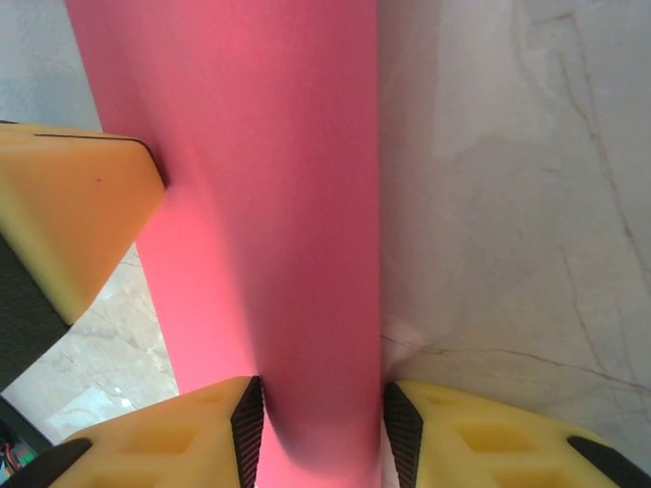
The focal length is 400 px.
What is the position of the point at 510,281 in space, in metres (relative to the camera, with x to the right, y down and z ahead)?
(0.031, 0.006, 0.066)

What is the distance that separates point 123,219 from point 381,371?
0.216ft

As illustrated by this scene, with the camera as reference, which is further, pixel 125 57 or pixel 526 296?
pixel 125 57

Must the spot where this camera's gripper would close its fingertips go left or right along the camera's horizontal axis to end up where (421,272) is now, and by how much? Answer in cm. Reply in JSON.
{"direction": "right", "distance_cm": 1.7}

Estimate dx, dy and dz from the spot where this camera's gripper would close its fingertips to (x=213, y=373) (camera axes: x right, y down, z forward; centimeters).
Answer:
(-3.5, 0.5, 3.1)

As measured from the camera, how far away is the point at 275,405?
0.101 meters

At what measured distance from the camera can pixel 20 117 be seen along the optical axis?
13.0 centimetres

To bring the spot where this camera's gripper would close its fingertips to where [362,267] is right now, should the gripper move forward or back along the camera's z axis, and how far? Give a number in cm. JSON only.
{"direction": "back", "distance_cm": 1.7}

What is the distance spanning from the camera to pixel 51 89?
0.372 ft

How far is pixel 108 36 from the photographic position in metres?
0.090

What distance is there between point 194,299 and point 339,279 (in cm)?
5.3

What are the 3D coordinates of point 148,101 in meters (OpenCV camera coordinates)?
(-0.039, -0.033, 0.091)

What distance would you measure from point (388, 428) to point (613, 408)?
4.7 centimetres

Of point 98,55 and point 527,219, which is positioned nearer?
point 527,219

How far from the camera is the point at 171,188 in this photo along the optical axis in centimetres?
9.9

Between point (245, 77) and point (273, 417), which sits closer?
point (245, 77)

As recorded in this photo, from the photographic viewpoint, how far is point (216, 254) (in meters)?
0.097

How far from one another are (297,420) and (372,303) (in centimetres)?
4.0

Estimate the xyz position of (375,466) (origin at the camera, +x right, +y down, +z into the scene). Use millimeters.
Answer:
(14, 55, 98)

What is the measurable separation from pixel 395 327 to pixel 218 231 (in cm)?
4.6

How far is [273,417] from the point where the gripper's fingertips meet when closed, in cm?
2.1

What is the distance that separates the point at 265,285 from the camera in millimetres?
88

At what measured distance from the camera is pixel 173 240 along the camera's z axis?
10.7 centimetres

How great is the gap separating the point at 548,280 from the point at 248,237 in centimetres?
5.7

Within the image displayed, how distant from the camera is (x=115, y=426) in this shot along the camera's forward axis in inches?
2.63
